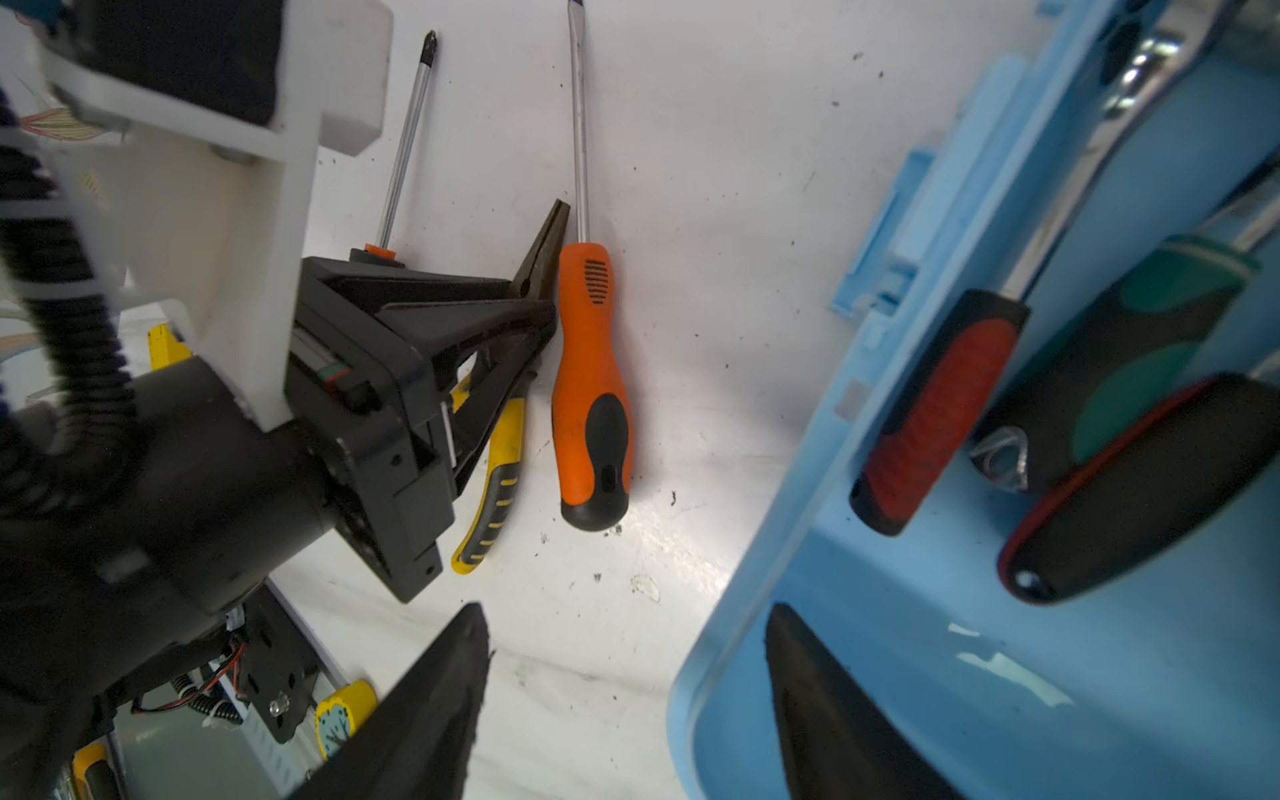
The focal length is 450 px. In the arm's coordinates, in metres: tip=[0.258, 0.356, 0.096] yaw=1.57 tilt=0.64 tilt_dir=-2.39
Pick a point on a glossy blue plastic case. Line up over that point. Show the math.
Glossy blue plastic case: at (920, 643)
Spot straight below the gripper: (717, 518)
Gap right in the picture ≈ 0.064 m
Gap up in the picture ≈ -0.028 m
Picture right, in the arm's axes = (cos(yaw), sin(yaw)) = (cos(1.57), sin(1.57)) = (0.001, 1.000)
Picture up, in the arm's axes = (-sin(yaw), cos(yaw)) = (-1.000, 0.001)
Move = gap right × picture right + gap up × picture up = 0.064 × (0.001, 1.000) + (-0.028) × (-1.000, 0.001) = (0.028, 0.064) m
Target = tip + move = (0.258, 0.356) + (0.028, 0.064) = (0.286, 0.420) m
Length of the move = √(0.028² + 0.064²) = 0.070 m
Lined up already (within 0.02 m)? 0.070 ≥ 0.02, so no
